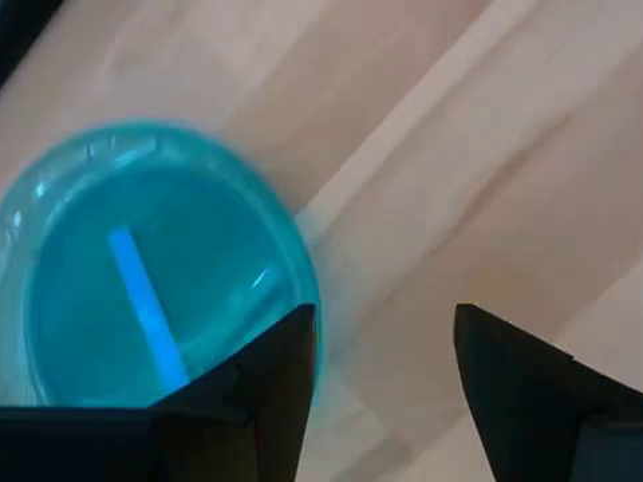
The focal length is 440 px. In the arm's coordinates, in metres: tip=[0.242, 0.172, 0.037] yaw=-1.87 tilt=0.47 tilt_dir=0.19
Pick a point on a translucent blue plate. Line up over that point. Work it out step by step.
Translucent blue plate: at (139, 221)
Where the gripper would land: (404, 305)
Offset right in the image ≈ -0.112 m
Offset up in the image ≈ 0.034 m
Image right, in the arm's axes = (cos(yaw), sin(yaw)) = (cos(-1.87), sin(-1.87)) = (-0.295, -0.956)
Image up, in the arm's axes = (-sin(yaw), cos(yaw)) = (0.956, -0.295)
Move = offset right * image right + offset up * image up = -0.112 * (-0.295, -0.956) + 0.034 * (0.956, -0.295) = (0.066, 0.097) m
New position = tip + move = (0.242, 0.172) + (0.066, 0.097) = (0.308, 0.269) m
Length of the move = sqrt(0.066^2 + 0.097^2) = 0.117 m
Lined up before moving (within 0.02 m)? 0.117 >= 0.02, so no
